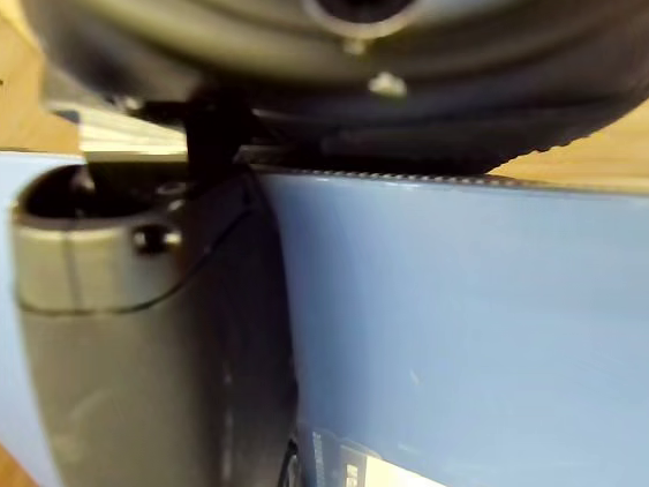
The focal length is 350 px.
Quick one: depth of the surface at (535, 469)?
I'd estimate 7.6 cm.
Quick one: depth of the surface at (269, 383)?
I'd estimate 7.4 cm.
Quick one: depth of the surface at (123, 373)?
I'd estimate 5.1 cm.
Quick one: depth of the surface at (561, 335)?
I'd estimate 6.1 cm.
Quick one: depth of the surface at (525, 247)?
I'd estimate 5.7 cm.
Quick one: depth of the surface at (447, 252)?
I'd estimate 6.3 cm.
